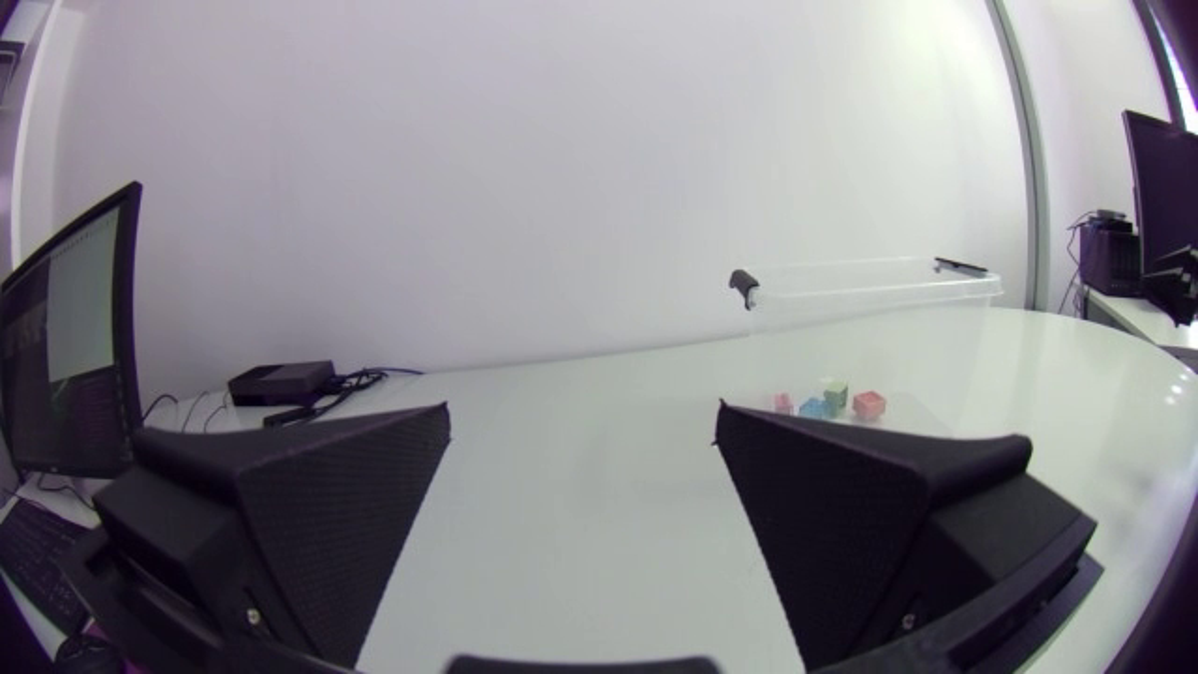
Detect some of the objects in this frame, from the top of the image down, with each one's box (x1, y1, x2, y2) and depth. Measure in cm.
- black power adapter box: [228, 361, 335, 406]; 66.7 cm
- green cube: [824, 380, 848, 416]; 33.8 cm
- red cube: [852, 391, 885, 421]; 33.4 cm

